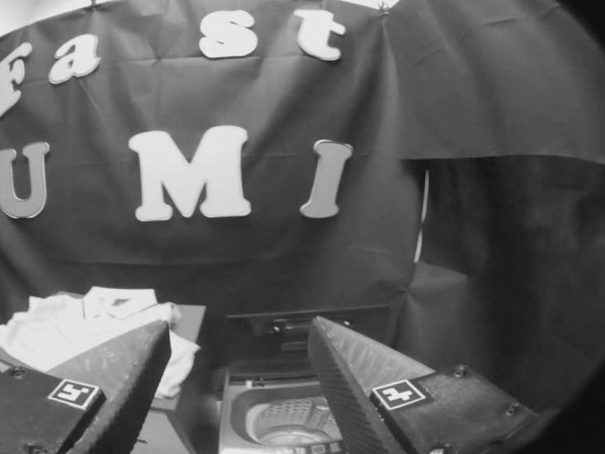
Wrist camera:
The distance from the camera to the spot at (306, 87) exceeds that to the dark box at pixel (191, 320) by 315 millimeters.
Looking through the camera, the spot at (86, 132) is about 662 millimeters away.
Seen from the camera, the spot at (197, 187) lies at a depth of 819 millimeters.
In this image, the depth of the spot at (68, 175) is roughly 678 millimeters.
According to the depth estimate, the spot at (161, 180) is 783 millimeters from the camera.
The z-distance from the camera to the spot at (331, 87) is 832 millimeters.
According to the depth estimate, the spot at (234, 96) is 779 millimeters from the camera.
